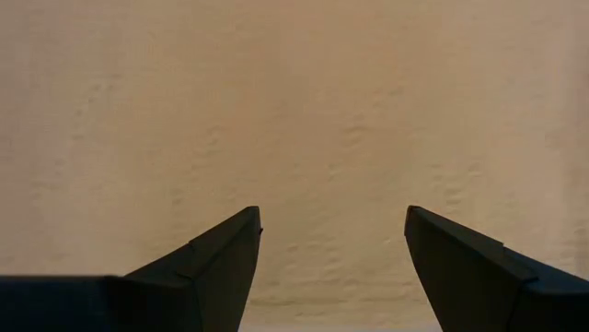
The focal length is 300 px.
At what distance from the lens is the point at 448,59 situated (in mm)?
152

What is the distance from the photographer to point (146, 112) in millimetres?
151

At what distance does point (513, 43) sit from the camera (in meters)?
0.153

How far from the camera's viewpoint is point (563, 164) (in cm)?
15.9

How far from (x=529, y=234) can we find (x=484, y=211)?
0.095 ft

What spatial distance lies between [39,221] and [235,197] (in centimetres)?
10.2

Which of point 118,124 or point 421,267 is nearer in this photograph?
point 421,267

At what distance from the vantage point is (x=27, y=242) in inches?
6.02

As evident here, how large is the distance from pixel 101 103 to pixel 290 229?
11.5 cm

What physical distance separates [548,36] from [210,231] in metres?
0.190

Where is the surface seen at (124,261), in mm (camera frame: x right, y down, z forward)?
(-91, 49, 156)

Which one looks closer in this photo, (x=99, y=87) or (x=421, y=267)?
(x=421, y=267)

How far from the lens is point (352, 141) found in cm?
15.5

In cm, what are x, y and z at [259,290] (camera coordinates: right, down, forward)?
(-2.0, 6.6, 16.0)

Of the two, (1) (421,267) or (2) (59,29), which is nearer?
(1) (421,267)

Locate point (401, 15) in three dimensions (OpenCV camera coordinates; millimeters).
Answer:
(53, -78, 150)

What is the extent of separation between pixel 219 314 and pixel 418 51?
148mm

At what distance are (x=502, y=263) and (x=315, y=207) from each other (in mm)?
101

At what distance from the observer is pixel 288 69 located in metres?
0.151

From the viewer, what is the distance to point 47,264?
154 millimetres

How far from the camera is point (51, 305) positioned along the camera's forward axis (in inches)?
1.44
